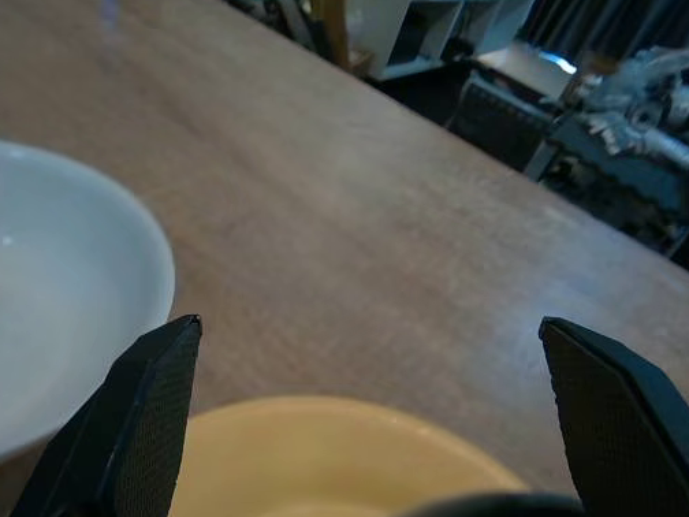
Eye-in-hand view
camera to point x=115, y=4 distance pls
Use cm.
47 centimetres.
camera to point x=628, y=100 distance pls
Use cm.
155 centimetres.
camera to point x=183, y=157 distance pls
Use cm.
33 centimetres.
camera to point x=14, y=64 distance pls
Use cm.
34 centimetres.
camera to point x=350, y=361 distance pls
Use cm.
25 centimetres.
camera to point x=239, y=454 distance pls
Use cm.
17 centimetres.
